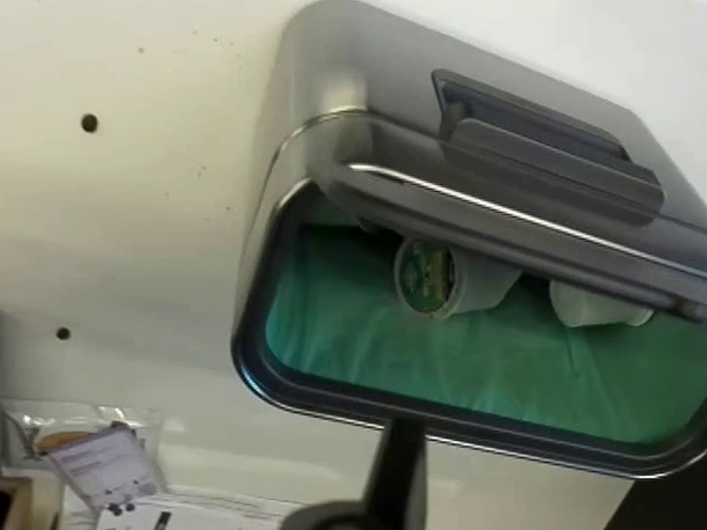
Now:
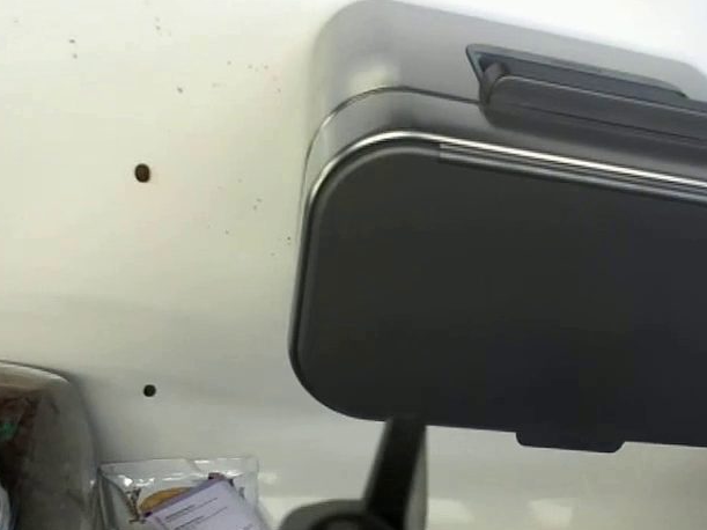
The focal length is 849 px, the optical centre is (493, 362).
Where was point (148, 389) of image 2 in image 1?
[62, 332]
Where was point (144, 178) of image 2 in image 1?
[90, 128]
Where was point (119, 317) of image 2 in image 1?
[43, 259]
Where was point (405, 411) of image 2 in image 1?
[330, 409]
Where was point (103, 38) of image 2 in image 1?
out of view
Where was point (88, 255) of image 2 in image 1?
[20, 194]
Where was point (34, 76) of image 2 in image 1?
out of view
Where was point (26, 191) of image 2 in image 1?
out of view
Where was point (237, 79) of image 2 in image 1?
[201, 50]
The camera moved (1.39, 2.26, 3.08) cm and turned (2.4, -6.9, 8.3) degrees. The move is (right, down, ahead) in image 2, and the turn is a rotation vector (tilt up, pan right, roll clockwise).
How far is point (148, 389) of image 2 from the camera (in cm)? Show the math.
In image 1: (62, 332)
Lens distortion: small
With the camera's turn undone = (62, 332) rotated by (-2.4, 6.9, -8.3) degrees = (186, 420)
Parallax in x = 186 − 148 = 38 px
Pixels from centre = 186 − 493 = -307 px
Depth = (focal length × move right − pixels from centre × move ahead) ÷ parallax = (849 × 1.39 − (-307) × 3.08) ÷ 38 = (1180.11 − (-945.56)) ÷ 38 = 2125.67 ÷ 38 = 55.9 cm
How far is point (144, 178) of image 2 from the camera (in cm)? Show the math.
In image 1: (90, 128)
Lens distortion: small
With the camera's turn undone = (90, 128) rotated by (-2.4, 6.9, -8.3) degrees = (187, 226)
Parallax in y = 226 − 178 = 48 px
Pixels from centre = 226 − 362 = -136 px
Depth = (focal length × move down − pixels from centre × move ahead) ÷ parallax = (849 × 2.26 − (-136) × 3.08) ÷ 48 = (1918.74 − (-418.88)) ÷ 48 = 2337.62 ÷ 48 = 48.7 cm
